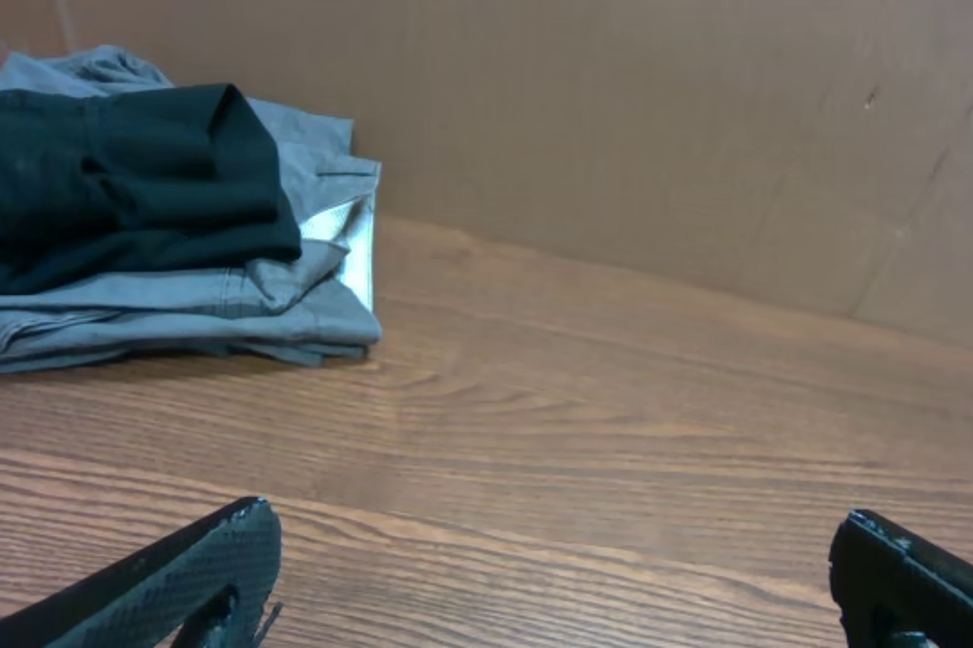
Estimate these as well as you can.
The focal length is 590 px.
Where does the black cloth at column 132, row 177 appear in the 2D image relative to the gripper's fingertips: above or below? In the 2D image, the black cloth at column 132, row 177 is above the gripper's fingertips.
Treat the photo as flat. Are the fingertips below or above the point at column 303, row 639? The fingertips appear above the point at column 303, row 639 in the photo.
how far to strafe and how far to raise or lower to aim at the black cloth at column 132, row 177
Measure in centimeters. Move 24.6 centimeters left and 0.2 centimeters up.
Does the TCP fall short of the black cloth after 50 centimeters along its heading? no
